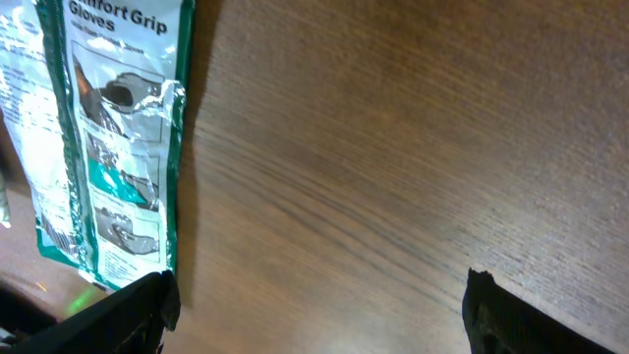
Operator: How should I move, left or right, to get my gripper in line with the thin green packet at (116,40)?
Robot: With the gripper as reference, the thin green packet at (116,40) sits to the left.
Operator: In the direction the fingers point, how far is the thin green packet at (116,40) ahead of the jaws?
Robot: Along the gripper's pointing direction, the thin green packet at (116,40) lies ahead of the fingertips by 89 mm.
